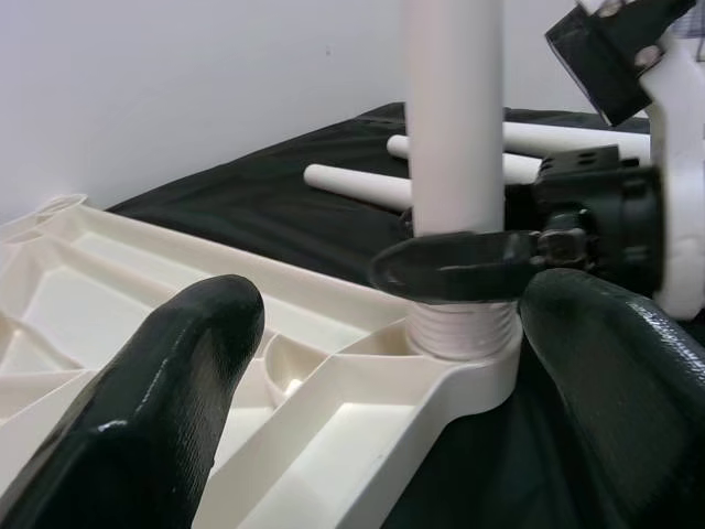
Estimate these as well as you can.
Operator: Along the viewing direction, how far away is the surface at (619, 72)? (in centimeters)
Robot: 13.0 centimeters, roughly.
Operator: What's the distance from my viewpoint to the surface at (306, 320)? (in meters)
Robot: I'd say 0.245 meters.
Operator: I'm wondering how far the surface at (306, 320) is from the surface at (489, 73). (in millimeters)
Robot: The distance is about 155 millimeters.
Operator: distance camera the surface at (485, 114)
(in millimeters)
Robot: 147 millimeters or so.
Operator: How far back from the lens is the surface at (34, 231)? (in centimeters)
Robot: About 40.9 centimeters from the camera.
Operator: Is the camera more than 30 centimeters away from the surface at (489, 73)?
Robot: no
